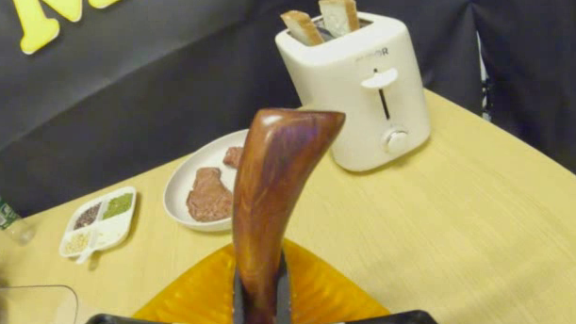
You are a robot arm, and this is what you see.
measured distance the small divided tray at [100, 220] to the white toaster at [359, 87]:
46.3 centimetres
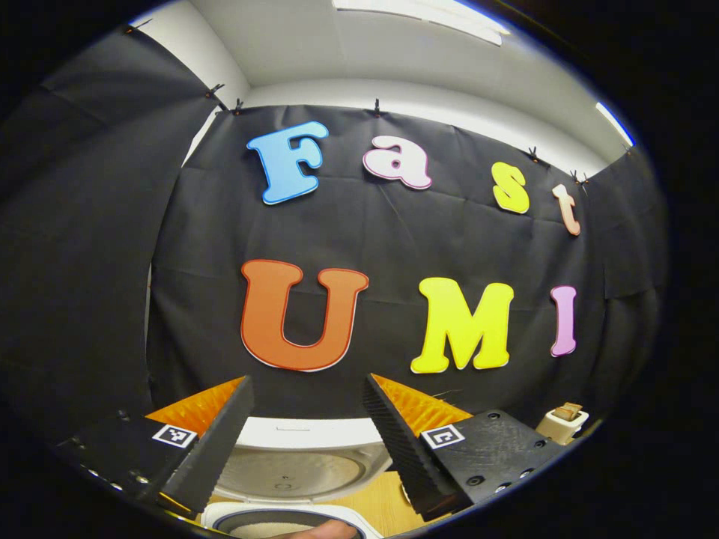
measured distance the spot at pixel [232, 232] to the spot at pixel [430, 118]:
89.4 centimetres
